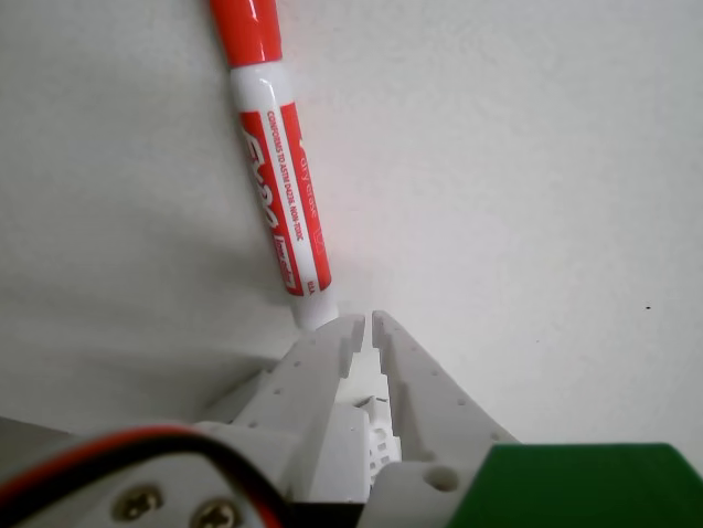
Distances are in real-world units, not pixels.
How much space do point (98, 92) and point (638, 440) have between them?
0.297m

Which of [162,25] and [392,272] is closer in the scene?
[162,25]

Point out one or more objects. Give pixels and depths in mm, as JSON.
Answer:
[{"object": "table", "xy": [528, 197], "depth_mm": 142}, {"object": "red marker", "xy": [274, 166], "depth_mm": 121}]

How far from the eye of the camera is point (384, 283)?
158 millimetres

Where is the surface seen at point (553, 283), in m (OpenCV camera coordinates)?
(0.084, 0.008, 0.160)

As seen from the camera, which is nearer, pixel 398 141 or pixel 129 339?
pixel 398 141

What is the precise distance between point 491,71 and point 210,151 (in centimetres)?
9.6

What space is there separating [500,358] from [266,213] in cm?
12.5

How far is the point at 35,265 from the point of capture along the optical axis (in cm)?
15.1

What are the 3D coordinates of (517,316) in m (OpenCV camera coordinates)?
(0.072, 0.023, 0.168)

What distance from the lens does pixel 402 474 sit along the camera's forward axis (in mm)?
63

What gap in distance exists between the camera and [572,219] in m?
0.147

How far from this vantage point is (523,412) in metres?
0.197

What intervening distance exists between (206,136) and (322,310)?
0.074 m

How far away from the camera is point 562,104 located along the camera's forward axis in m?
0.127

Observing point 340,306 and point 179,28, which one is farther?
point 340,306

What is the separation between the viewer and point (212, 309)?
6.41 inches

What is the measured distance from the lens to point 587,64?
0.122m
